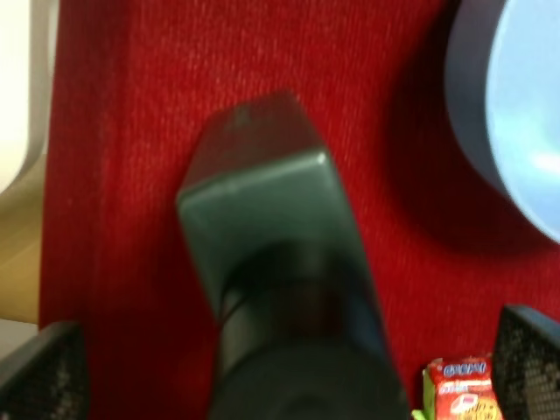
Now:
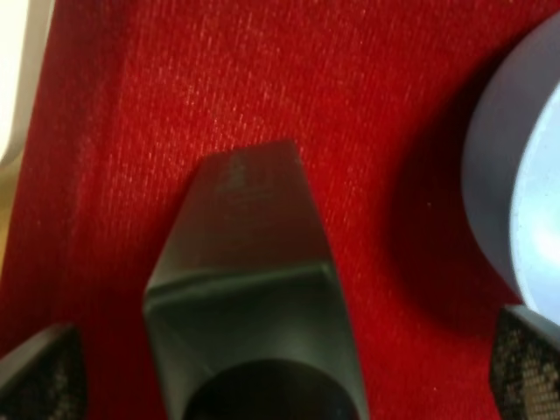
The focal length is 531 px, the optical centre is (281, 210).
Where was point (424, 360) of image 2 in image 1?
[437, 282]
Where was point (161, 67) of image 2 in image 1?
[163, 37]
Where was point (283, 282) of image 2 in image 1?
[289, 171]
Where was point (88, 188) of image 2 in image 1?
[111, 158]
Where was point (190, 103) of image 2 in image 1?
[192, 67]
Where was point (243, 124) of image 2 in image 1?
[243, 80]
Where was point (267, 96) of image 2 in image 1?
[261, 51]
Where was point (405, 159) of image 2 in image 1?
[394, 94]
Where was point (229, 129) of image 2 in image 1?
[231, 87]
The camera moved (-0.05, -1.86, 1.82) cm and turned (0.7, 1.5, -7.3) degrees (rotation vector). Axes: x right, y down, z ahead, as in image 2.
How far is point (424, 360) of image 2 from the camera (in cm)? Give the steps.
Same point in image 1: (437, 282)
Lens distortion: small
With the camera's turn undone = (437, 282) rotated by (-0.7, -1.5, 7.3) degrees = (412, 306)
Disparity in y = 306 - 360 = -54 px
Pixels from centre = 306 - 210 = 96 px
Depth = (focal length * move down - pixels from centre * move ahead) / disparity = (531 * (-1.86) - 96 * 1.82) / (-54) = (-987.66 - 174.72) / (-54) = -1162.38 / (-54) = 21.5 cm
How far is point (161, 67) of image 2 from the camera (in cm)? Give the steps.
Same point in image 1: (163, 37)
Lens distortion: small
With the camera's turn undone = (163, 37) rotated by (-0.7, -1.5, 7.3) degrees = (172, 29)
Disparity in y = 29 - 67 = -38 px
Pixels from centre = 29 - 210 = -181 px
Depth = (focal length * move down - pixels from centre * move ahead) / disparity = (531 * (-1.86) - (-181) * 1.82) / (-38) = (-987.66 - (-329.42)) / (-38) = -658.24 / (-38) = 17.3 cm
